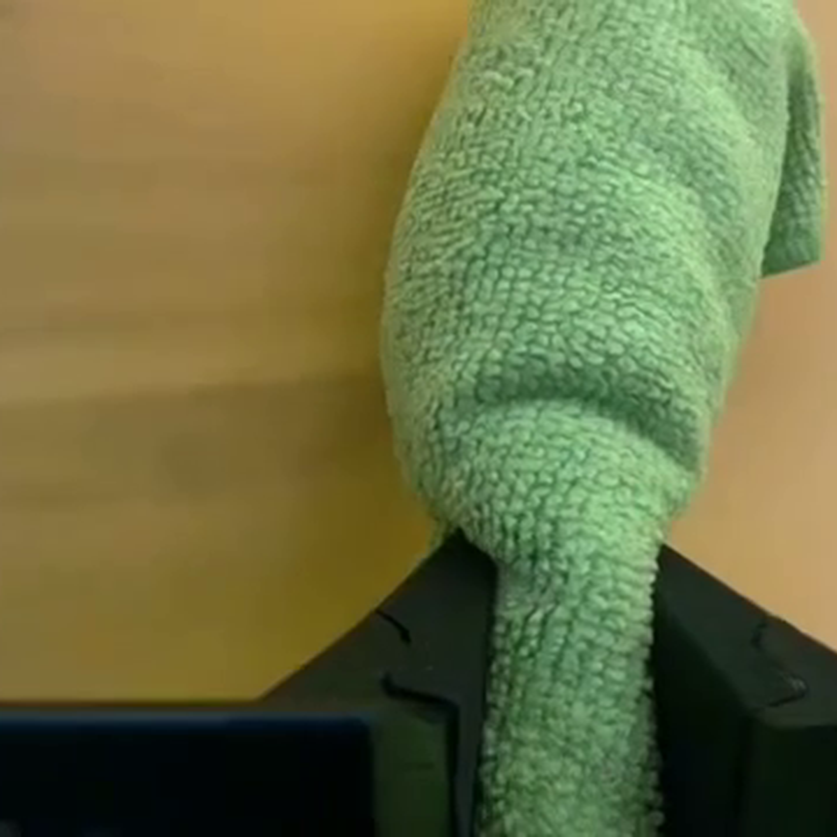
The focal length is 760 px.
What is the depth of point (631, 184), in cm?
9.5
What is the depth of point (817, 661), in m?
0.066
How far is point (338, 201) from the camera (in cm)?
11.8
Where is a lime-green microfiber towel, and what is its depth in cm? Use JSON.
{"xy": [612, 198], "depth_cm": 9.4}
